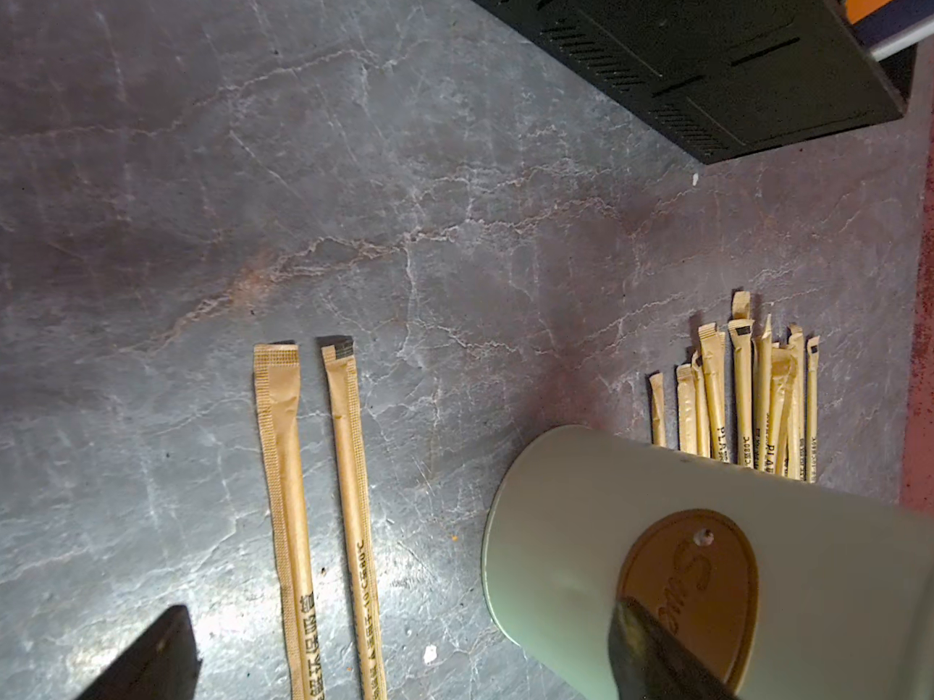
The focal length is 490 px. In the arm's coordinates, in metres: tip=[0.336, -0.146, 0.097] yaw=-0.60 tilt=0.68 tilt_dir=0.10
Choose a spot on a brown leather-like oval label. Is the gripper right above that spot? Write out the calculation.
Brown leather-like oval label: at (689, 571)
Going straight down, the gripper lands at: (271, 497)
Error right in the picture ≈ 0.105 m
Error up in the picture ≈ -0.018 m
Picture right, in the arm's axes = (cos(yaw), sin(yaw)) = (cos(-0.60), sin(-0.60)) = (0.825, -0.565)
Picture up, in the arm's axes = (-sin(yaw), cos(yaw)) = (0.565, 0.825)
Move = error right × picture right + error up × picture up = 0.105 × (0.825, -0.565) + (-0.018) × (0.565, 0.825) = (0.076, -0.074) m
Target = tip + move = (0.336, -0.146) + (0.076, -0.074) = (0.412, -0.220) m
Length of the move = √(0.076² + (-0.074)²) = 0.106 m
Lined up (within 0.02 m)? 0.106 ≥ 0.02, so no
